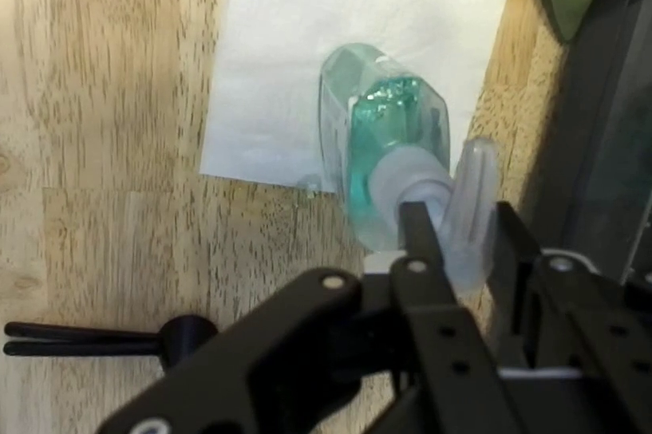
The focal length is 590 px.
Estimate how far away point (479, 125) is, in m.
0.34
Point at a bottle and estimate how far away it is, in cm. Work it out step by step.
Position in the image: (385, 150)
Edges: (351, 228), (448, 122)
Size in pixels = sqrt((448 - 351)^2 + (228 - 122)^2) = 144 px
True size ≈ 5.2 cm
Depth = focal length * true size / size in pixels = 590 * 5.2 / 144 = 21.3 cm
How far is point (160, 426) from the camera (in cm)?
8.3
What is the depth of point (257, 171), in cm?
31.6
